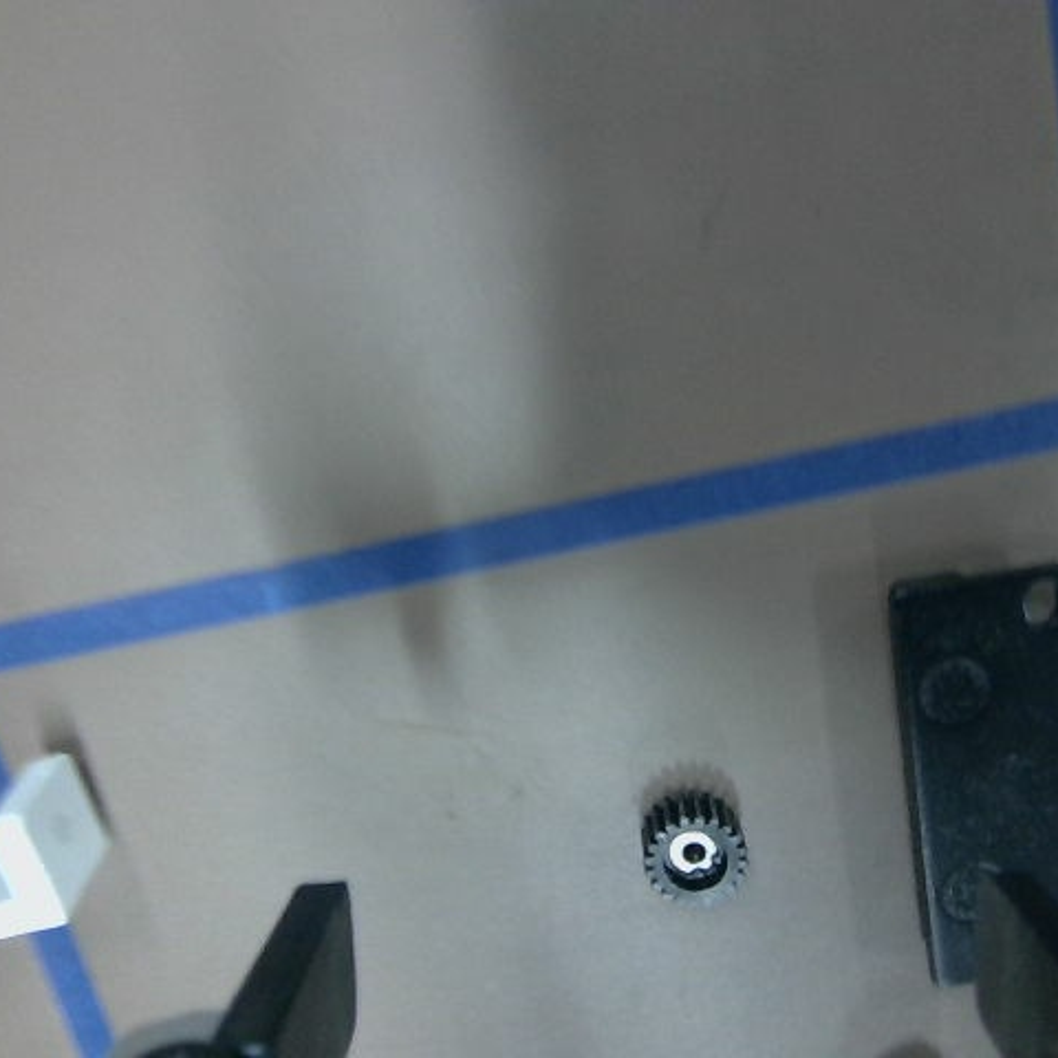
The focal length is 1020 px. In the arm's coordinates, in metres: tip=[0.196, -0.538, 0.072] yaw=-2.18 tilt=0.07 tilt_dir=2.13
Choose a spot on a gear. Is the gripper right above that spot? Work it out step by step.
Gear: at (693, 838)
Where the gripper would land: (646, 749)
Error right in the picture ≈ 0.010 m
Error up in the picture ≈ -0.019 m
Picture right, in the arm's axes = (cos(yaw), sin(yaw)) = (cos(-2.18), sin(-2.18)) = (-0.572, -0.820)
Picture up, in the arm's axes = (-sin(yaw), cos(yaw)) = (0.820, -0.572)
Move = error right * picture right + error up * picture up = 0.010 * (-0.572, -0.820) + (-0.019) * (0.820, -0.572) = (-0.021, 0.003) m
Goal = tip + move = (0.196, -0.538) + (-0.021, 0.003) = (0.175, -0.535) m
Distance to move = sqrt((-0.021)^2 + 0.003^2) = 0.021 m
Lined up (within 0.02 m)? 0.021 >= 0.02, so no
